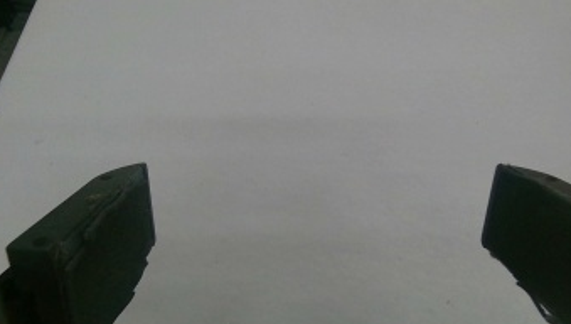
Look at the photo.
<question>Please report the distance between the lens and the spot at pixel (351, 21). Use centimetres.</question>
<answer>23 cm</answer>
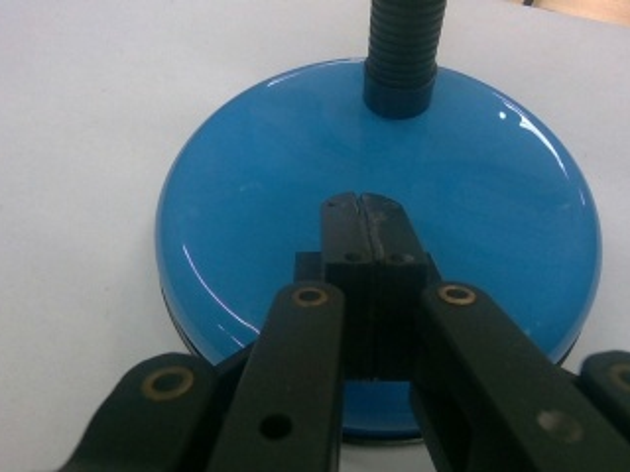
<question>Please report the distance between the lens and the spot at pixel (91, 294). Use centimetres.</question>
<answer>14 cm</answer>
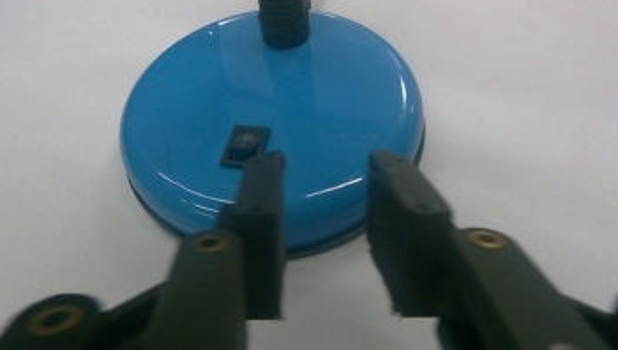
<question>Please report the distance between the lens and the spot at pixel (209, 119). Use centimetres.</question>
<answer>17 cm</answer>
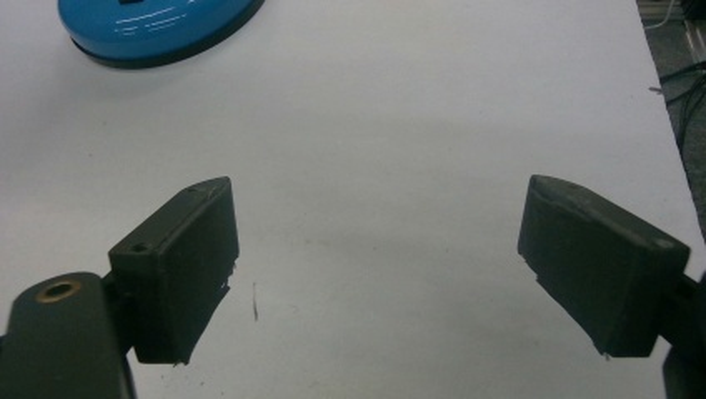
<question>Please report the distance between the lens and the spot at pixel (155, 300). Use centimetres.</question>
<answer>6 cm</answer>
